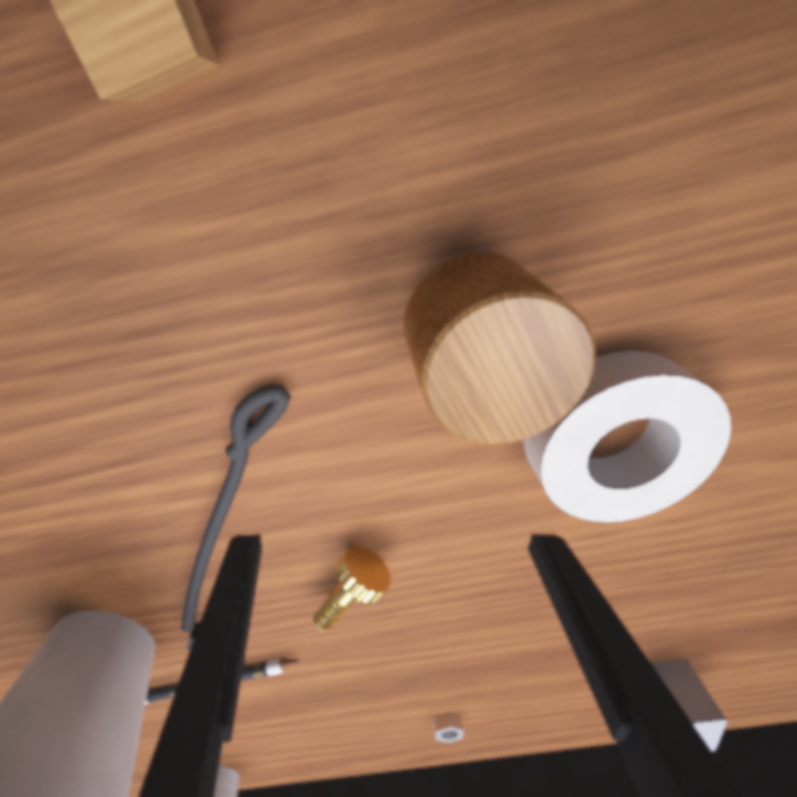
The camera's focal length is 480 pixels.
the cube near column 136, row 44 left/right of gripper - left
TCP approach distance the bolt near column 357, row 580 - 4.9cm
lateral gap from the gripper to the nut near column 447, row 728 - right 5.2cm
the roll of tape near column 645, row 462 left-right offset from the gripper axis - right 10.3cm
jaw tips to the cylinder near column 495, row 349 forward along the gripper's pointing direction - 2.9cm
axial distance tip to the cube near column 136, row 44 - 4.4cm
